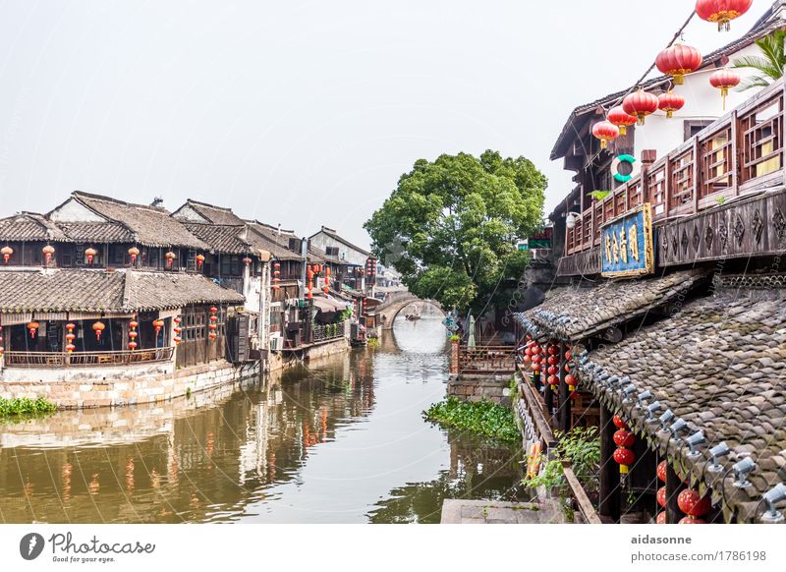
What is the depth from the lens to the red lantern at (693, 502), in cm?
460.5
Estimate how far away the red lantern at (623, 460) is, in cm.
655.1
